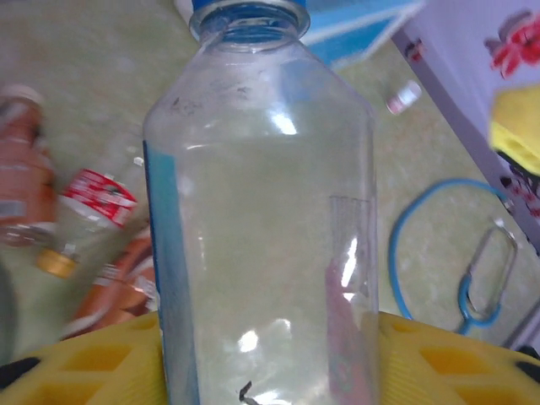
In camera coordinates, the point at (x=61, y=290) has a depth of 31.9 centimetres.
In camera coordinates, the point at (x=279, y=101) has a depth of 6.9 centimetres.
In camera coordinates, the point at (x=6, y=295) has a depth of 29.7 centimetres.
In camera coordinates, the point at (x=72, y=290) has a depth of 32.2 centimetres.
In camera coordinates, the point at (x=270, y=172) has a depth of 6.6 centimetres.
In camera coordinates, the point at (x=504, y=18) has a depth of 51.8 centimetres.
